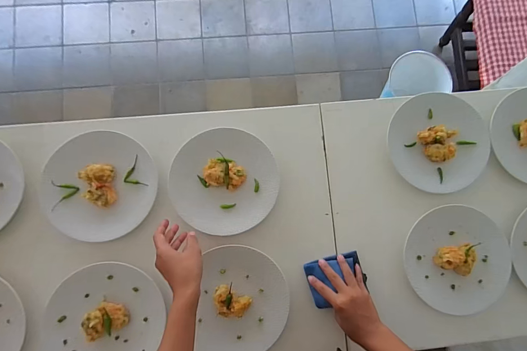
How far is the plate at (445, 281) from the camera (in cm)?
60.1
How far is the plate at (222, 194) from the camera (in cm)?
60.4
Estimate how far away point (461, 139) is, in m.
0.624
